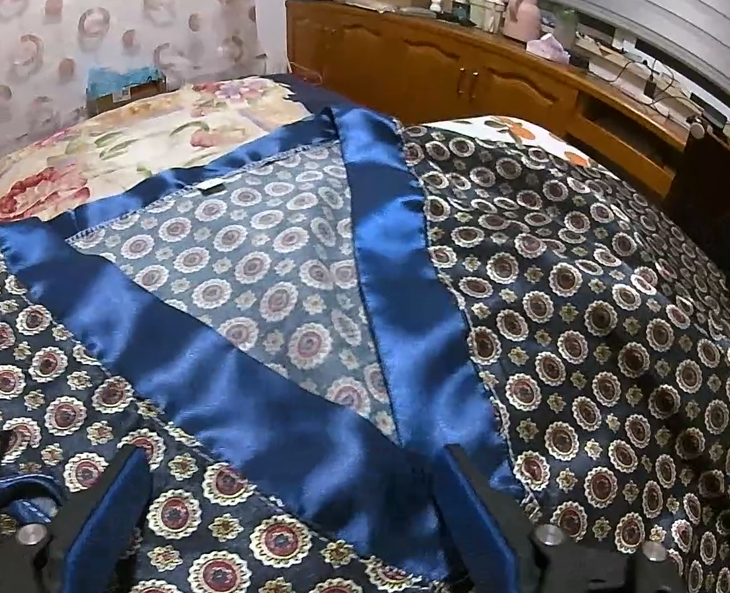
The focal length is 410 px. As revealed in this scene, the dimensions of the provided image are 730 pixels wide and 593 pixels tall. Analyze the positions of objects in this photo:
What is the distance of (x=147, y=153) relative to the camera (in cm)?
75.9

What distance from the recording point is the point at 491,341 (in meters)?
0.152

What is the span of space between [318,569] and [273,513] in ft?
0.068

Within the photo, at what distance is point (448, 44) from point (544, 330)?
1.358 m

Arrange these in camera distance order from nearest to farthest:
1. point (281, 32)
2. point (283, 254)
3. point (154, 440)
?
point (154, 440), point (283, 254), point (281, 32)

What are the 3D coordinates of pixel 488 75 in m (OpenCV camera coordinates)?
(0.420, -0.705, 1.126)

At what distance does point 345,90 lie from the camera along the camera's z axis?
163.1cm

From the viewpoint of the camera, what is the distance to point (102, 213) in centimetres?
17.7

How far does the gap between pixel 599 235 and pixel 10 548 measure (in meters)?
0.266

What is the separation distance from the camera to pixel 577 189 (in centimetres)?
21.5

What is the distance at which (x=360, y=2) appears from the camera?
137.4 centimetres

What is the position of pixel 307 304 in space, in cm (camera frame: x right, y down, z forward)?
(-2.1, 0.3, 15.0)

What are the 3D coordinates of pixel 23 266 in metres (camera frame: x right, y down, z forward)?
(-0.145, -0.019, 0.131)

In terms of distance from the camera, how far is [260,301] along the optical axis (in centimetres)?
15.0

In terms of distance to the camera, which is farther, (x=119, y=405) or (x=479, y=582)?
(x=119, y=405)

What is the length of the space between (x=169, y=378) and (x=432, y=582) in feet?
0.345

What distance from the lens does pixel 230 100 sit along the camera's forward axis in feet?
3.256

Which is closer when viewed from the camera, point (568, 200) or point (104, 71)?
point (568, 200)

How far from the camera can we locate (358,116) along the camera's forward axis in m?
0.251

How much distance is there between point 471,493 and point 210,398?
3.28 inches

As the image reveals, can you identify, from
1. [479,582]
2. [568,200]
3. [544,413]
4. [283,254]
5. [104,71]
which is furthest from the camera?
[104,71]

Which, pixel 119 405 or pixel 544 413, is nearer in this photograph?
pixel 119 405

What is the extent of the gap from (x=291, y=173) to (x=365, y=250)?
0.253ft
